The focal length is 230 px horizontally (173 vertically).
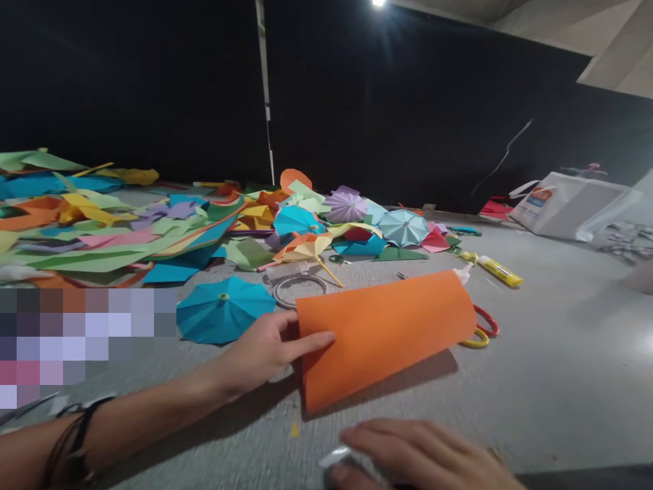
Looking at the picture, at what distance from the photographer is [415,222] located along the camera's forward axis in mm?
556

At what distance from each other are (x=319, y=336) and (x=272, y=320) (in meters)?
0.058

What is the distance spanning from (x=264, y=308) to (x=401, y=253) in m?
0.342

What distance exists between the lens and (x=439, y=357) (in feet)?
0.948

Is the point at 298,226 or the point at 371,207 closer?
the point at 298,226

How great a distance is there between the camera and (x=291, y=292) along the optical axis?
0.394 m

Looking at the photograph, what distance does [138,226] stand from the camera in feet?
1.841

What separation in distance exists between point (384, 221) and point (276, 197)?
0.936 feet

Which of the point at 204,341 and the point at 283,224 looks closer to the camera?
the point at 204,341

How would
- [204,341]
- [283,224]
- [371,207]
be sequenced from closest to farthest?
[204,341], [283,224], [371,207]

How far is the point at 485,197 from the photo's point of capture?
813 mm

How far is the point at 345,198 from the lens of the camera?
0.578 meters

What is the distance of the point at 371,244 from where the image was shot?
497mm

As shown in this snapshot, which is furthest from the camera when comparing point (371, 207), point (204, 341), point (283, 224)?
point (371, 207)

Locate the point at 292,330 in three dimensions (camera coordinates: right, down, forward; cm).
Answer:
(-3.7, 13.1, 27.4)

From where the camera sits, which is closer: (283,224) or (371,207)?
(283,224)

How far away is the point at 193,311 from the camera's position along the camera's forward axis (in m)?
0.337

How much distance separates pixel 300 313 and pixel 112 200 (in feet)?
2.117

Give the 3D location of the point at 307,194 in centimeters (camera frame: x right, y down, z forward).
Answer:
(-4.6, -17.6, 59.7)

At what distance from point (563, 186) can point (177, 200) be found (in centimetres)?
116.9

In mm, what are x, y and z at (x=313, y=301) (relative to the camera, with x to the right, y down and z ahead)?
(-14, 87, 274)

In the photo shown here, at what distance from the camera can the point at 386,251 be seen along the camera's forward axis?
53.2 cm

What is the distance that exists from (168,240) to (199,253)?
101 millimetres
